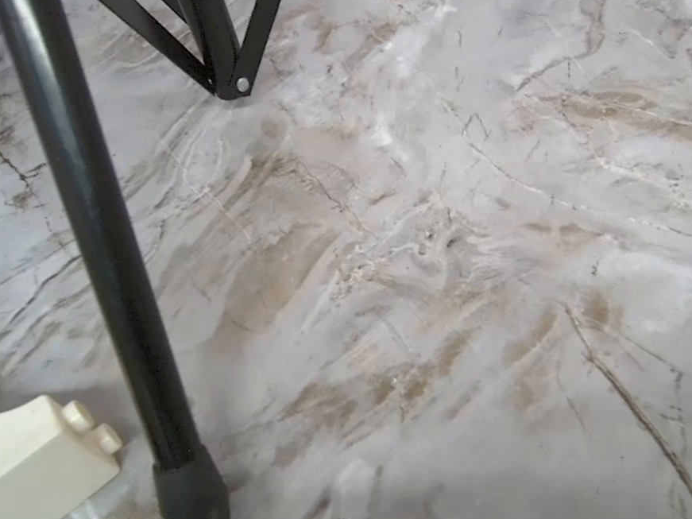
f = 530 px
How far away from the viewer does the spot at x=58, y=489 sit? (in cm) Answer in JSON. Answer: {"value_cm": 15.8}
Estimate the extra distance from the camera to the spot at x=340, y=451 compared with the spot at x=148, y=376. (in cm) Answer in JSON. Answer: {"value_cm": 3.1}
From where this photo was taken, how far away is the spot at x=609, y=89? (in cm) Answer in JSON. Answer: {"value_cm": 24.0}
